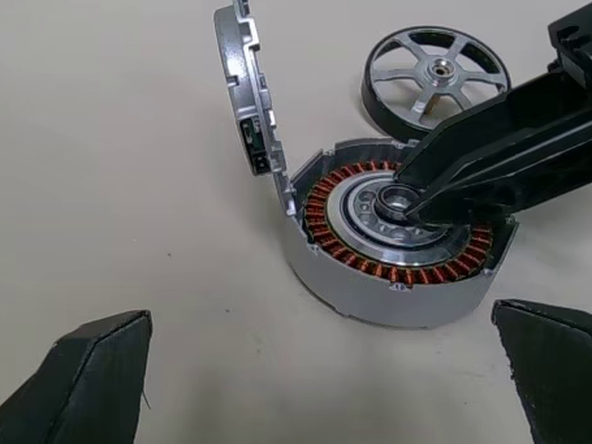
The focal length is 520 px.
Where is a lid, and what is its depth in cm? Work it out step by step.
Position in the image: (237, 38)
Endpoints: (228, 88), (264, 80)
Span in pixels = √((264 - 228)² + (88 - 80)²) = 37 px
Real span ≈ 1.2 cm
Depth = focal length · real span / span in pixels = 520 · 1.2 / 37 = 16.9 cm
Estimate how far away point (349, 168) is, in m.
0.224
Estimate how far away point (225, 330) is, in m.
0.185
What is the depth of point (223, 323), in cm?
18.7
